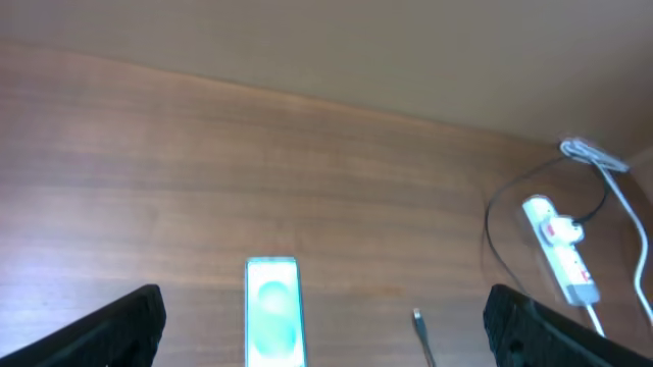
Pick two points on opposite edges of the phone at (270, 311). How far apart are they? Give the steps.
True size ≈ 7.1 cm
Edge pixels: (245, 311), (302, 311)
Size in the image = 302 − 245 = 57 px
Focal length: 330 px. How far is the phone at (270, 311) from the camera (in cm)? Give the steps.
Depth = focal length × true size ÷ size in the image = 330 × 7.1 ÷ 57 = 41.1 cm
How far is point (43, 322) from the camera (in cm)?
34.5
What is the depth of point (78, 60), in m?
0.53
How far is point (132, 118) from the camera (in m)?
0.50
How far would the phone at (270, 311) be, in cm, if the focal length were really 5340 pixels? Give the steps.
Depth = focal length × true size ÷ size in the image = 5340 × 7.1 ÷ 57 = 665.2 cm
